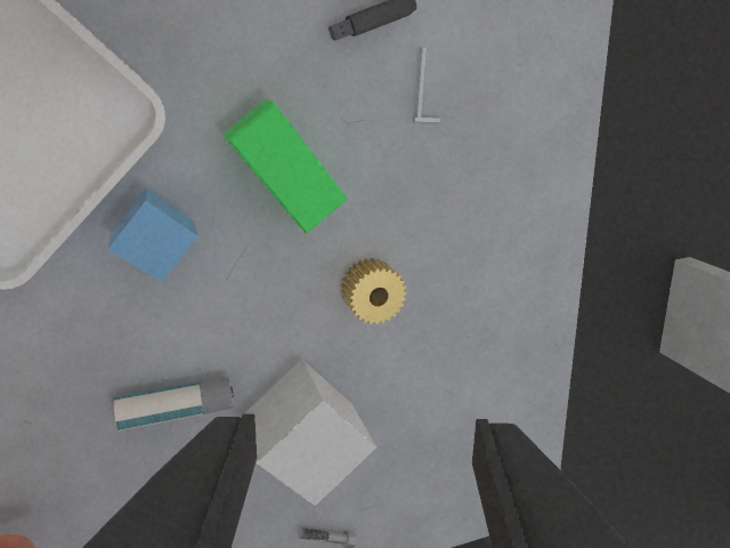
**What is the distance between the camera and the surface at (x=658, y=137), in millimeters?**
That's 1504 mm.

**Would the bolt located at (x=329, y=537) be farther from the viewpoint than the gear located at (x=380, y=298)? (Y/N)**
Y

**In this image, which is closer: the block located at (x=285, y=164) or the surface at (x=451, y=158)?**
The closer one is the block located at (x=285, y=164).

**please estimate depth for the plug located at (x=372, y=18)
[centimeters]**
Estimated at 33.7 cm.

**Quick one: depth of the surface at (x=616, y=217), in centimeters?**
154.5 cm or so.

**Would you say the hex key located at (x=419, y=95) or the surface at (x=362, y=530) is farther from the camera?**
The surface at (x=362, y=530) is further away.

